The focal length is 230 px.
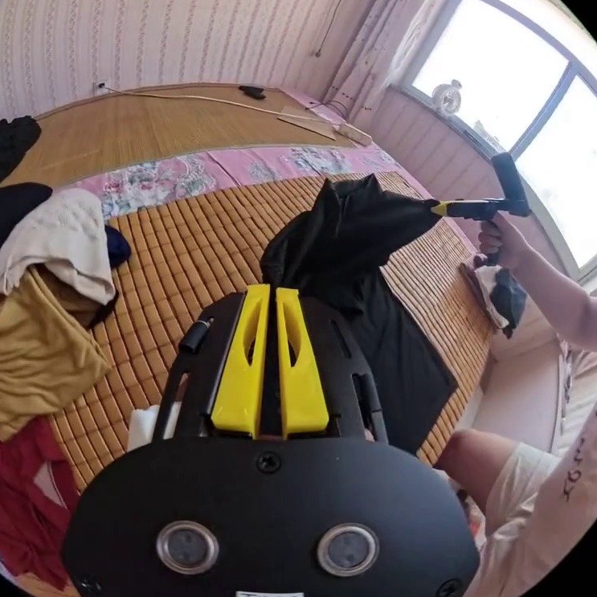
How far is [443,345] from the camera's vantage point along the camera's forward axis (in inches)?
22.25

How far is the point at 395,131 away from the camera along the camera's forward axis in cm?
141.5

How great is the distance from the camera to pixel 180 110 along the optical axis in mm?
661

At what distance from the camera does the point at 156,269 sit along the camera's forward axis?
0.370 metres

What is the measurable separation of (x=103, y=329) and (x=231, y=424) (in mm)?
373

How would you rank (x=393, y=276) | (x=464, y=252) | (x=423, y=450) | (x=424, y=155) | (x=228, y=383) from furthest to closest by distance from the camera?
(x=424, y=155) → (x=464, y=252) → (x=393, y=276) → (x=423, y=450) → (x=228, y=383)

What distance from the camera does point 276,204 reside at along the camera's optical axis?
56.5 centimetres

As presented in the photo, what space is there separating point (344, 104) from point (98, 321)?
211.2 centimetres

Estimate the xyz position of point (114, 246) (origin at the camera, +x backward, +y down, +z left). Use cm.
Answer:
(-31.6, -9.2, 33.2)

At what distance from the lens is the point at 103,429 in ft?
0.724

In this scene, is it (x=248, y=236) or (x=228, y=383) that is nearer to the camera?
(x=228, y=383)

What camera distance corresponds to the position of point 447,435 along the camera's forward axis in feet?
1.455

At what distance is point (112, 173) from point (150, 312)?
451 mm

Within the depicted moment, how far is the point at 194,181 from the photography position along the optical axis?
0.504 meters

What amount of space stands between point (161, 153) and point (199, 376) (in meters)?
0.744

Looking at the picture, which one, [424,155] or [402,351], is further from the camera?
[424,155]

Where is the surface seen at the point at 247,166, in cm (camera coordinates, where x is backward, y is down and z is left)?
(-60.4, -40.1, 14.9)

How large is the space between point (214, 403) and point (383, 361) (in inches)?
17.65

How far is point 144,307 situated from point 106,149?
1.971ft

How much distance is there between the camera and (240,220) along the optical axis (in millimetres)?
492

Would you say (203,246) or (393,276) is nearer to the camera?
(203,246)

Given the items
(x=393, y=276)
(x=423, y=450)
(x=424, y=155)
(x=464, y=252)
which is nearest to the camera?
(x=423, y=450)

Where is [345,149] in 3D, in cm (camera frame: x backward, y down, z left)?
(-93.4, -71.3, -23.9)
